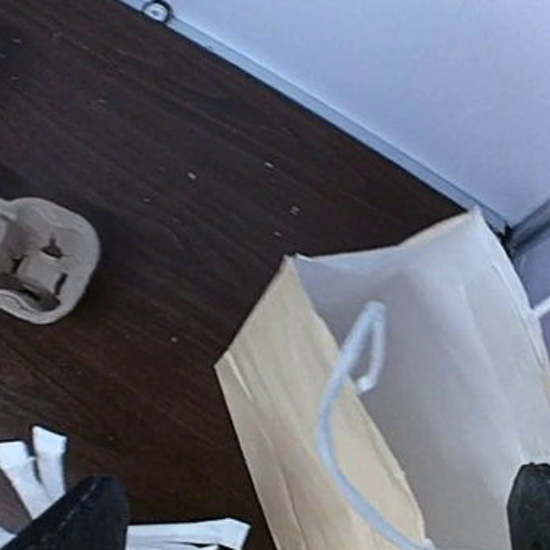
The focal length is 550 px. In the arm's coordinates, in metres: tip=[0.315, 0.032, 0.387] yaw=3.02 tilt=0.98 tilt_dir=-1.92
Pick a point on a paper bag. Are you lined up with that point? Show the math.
Paper bag: at (384, 489)
Spot straight below the gripper: (174, 498)
Offset right in the image ≈ 0.072 m
Offset up in the image ≈ 0.006 m
Image right, in the arm's axes = (cos(yaw), sin(yaw)) = (cos(3.02), sin(3.02)) = (-0.993, 0.121)
Image up, in the arm's axes = (-sin(yaw), cos(yaw)) = (-0.121, -0.993)
Move = offset right * image right + offset up * image up = 0.072 * (-0.993, 0.121) + 0.006 * (-0.121, -0.993) = (-0.072, 0.003) m
Target = tip + move = (0.315, 0.032) + (-0.072, 0.003) = (0.243, 0.035) m
Length of the move = sqrt((-0.072)^2 + 0.003^2) = 0.072 m
Lined up (within 0.02 m)? 0.072 >= 0.02, so no
